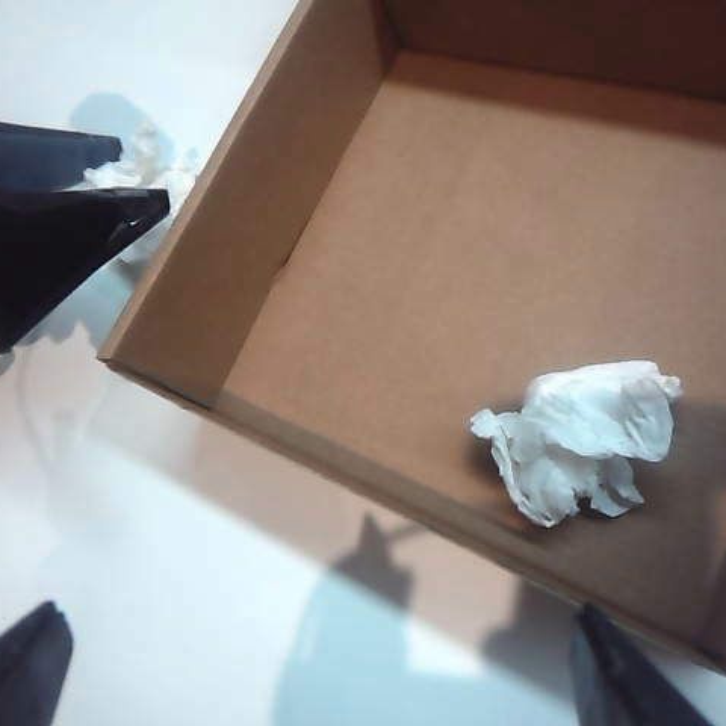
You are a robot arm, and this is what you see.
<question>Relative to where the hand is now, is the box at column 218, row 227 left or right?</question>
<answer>left</answer>
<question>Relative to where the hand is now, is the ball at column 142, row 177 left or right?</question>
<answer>left</answer>
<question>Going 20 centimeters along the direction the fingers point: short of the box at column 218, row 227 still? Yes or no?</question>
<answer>No</answer>
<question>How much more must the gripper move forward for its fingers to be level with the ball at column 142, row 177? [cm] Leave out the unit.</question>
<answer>24.6</answer>
